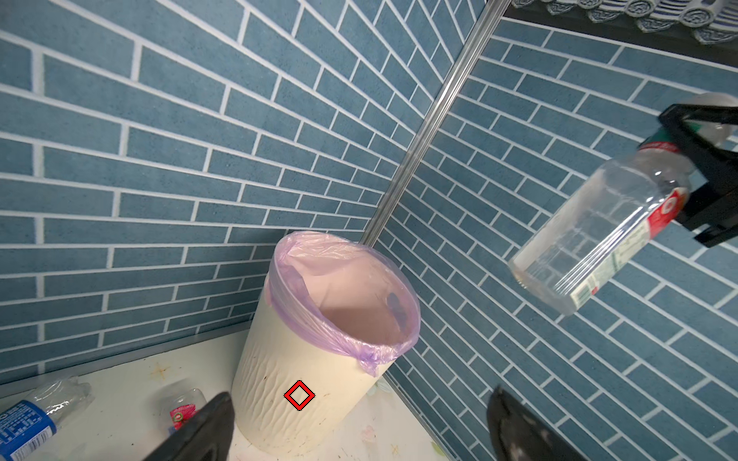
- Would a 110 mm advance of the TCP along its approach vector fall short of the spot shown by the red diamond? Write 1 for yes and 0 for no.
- 1
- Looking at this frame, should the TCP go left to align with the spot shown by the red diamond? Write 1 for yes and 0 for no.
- 1
